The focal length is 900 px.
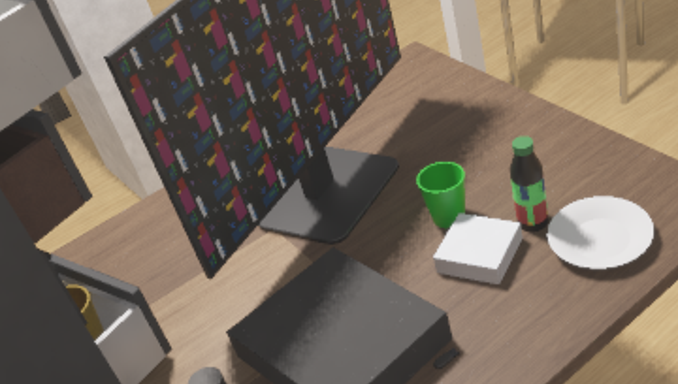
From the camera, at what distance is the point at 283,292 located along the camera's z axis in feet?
4.256

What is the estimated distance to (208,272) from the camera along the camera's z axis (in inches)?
50.97

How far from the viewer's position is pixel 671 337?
7.119 feet

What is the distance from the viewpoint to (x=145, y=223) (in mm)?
1594

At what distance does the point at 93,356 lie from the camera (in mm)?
1190

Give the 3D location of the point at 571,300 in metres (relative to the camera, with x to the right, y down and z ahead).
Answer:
(0.322, 0.151, 1.222)

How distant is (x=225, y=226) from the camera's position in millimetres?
1309

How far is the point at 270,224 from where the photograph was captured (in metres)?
1.494

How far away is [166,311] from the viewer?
55.43 inches

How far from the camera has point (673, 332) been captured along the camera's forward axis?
2182mm
